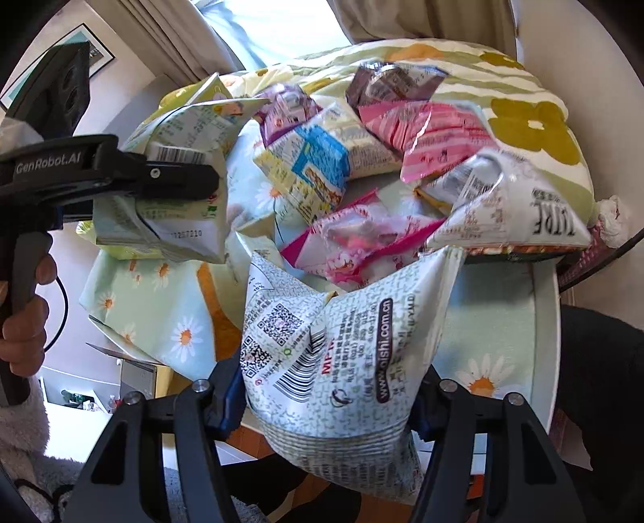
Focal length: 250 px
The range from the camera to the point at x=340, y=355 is 0.081 meters.
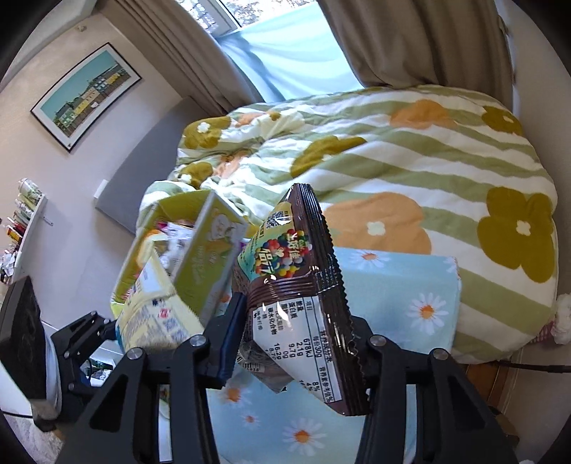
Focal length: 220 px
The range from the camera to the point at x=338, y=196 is 0.670 meters.
